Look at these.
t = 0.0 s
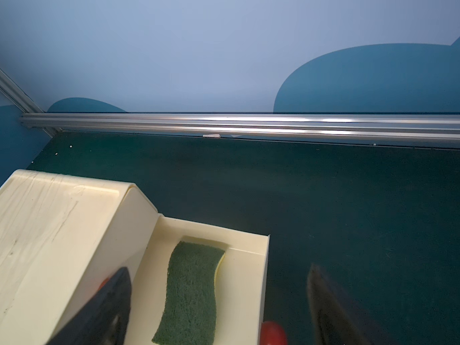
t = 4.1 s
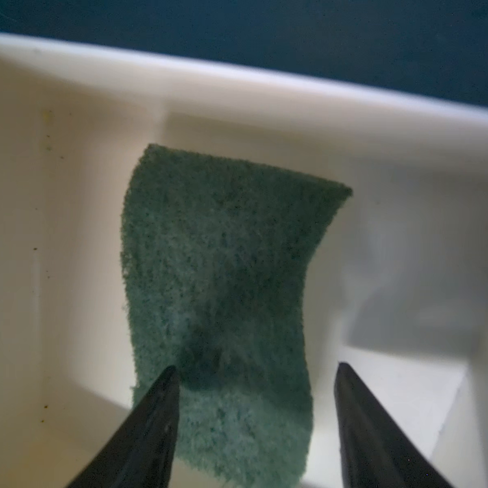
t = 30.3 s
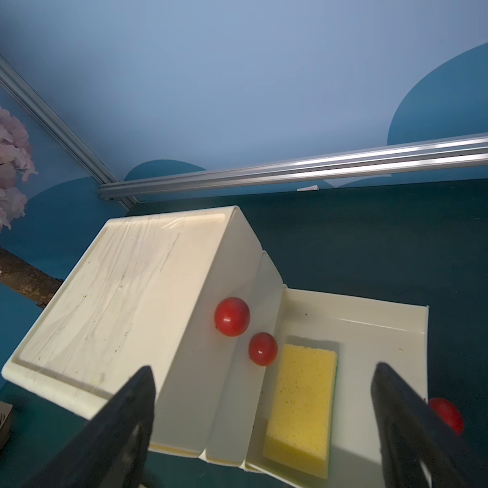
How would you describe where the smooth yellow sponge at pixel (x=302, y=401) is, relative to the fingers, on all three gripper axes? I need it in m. 0.052 to the right, 0.226 down, 0.142 forward
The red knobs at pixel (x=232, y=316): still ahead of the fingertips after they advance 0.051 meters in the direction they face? yes
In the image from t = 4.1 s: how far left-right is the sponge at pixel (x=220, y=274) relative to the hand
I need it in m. 0.011 to the left
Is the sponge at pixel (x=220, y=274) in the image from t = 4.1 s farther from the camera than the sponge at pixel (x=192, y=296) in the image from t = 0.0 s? no
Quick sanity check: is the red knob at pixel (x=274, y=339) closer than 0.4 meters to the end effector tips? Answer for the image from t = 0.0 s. yes
